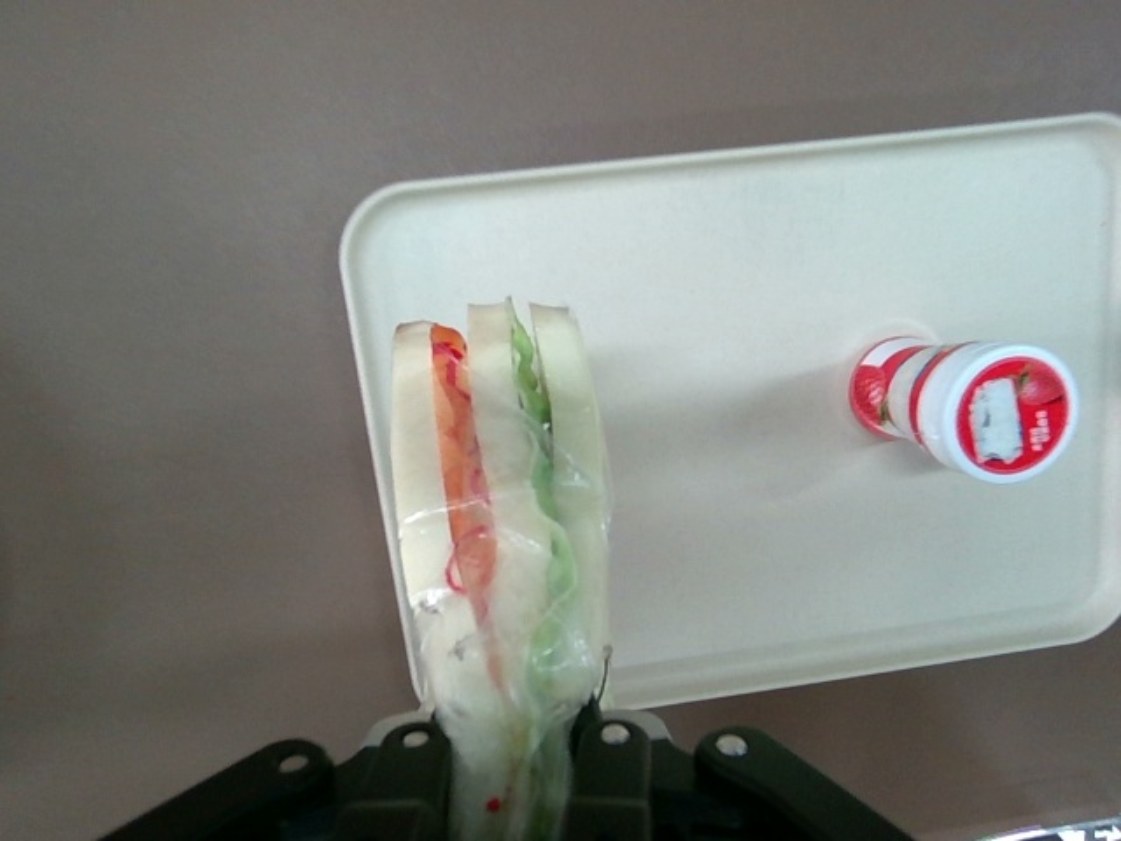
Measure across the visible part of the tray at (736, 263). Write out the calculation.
True size ≈ 26.6 cm
Opposite edges: (725, 150), (779, 687)
Apparent size = sqrt((779 - 725)^2 + (687 - 150)^2) = 540 px
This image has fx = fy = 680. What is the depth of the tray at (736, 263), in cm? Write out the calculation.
Distance = focal length * true size / apparent size = 680 * 26.6 / 540 = 33.5 cm
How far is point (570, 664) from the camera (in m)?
0.14
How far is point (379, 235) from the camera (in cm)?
30.5
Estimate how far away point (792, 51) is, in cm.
30.5
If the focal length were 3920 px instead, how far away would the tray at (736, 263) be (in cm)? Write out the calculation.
Distance = focal length * true size / apparent size = 3920 * 26.6 / 540 = 193.1 cm
